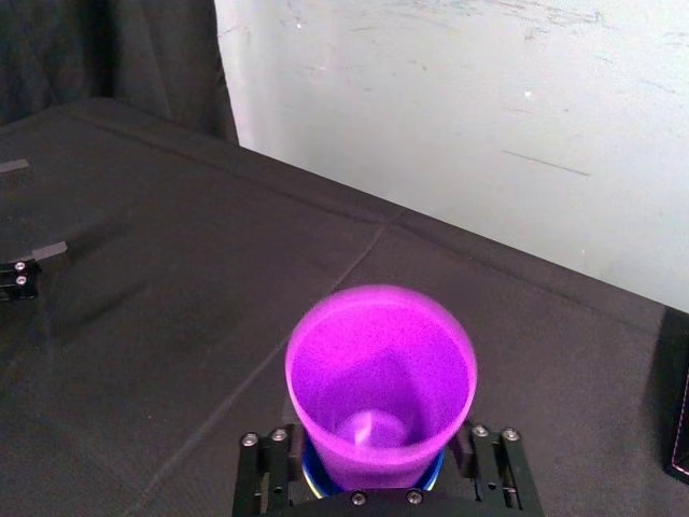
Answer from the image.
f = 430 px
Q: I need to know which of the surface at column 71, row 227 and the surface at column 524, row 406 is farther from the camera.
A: The surface at column 71, row 227
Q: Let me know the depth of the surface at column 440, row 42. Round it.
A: 59 cm
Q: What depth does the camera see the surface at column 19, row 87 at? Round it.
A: 62 cm
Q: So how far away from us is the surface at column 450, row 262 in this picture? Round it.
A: 40 cm
